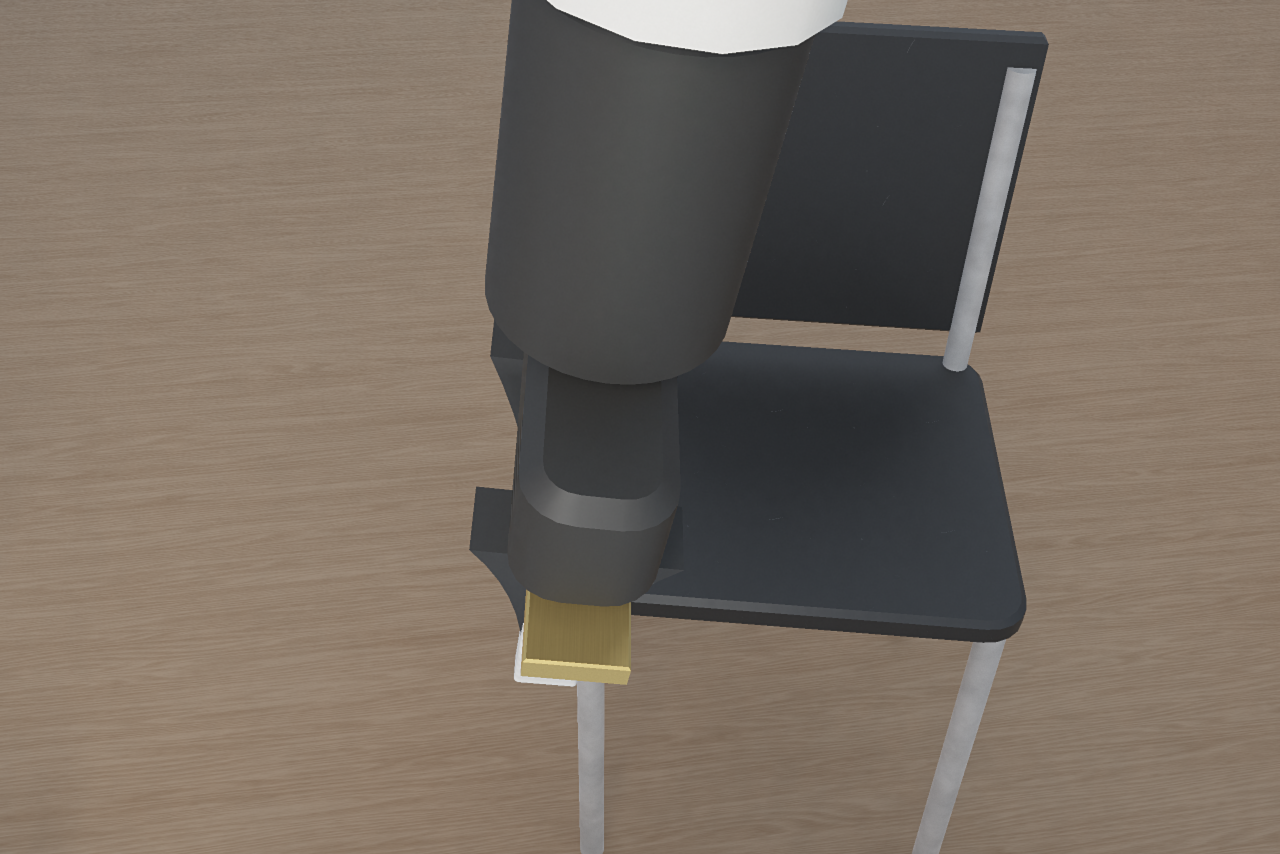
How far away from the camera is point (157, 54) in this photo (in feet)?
10.345

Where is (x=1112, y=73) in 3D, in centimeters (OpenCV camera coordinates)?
(120.1, -89.9, 318.1)

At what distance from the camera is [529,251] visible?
0.218 meters

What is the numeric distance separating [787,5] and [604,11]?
0.026 metres

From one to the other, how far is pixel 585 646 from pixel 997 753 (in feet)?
4.840

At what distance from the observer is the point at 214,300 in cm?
232.3

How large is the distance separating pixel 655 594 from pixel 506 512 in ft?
2.997

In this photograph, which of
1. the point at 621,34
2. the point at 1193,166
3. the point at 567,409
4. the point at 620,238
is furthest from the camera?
the point at 1193,166

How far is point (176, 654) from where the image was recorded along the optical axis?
1.681m

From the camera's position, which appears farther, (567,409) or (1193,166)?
(1193,166)

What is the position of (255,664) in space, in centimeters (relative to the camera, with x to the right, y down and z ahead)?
(-51.3, 31.7, 167.0)

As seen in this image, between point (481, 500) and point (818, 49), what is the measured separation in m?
1.055

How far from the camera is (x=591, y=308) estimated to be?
22.0 centimetres

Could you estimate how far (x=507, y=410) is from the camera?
6.866 ft

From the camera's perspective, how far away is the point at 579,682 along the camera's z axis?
1261 mm

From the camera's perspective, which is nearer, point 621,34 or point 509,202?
point 621,34

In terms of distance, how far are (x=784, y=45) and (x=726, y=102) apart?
13mm

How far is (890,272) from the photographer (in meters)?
1.375

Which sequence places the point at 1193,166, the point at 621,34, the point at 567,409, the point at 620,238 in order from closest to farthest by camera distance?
the point at 621,34 < the point at 620,238 < the point at 567,409 < the point at 1193,166

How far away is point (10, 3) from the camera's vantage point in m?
3.387

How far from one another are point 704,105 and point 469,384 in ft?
6.492

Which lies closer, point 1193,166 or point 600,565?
point 600,565

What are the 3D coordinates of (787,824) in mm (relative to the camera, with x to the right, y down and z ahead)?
(177, 477, 1501)
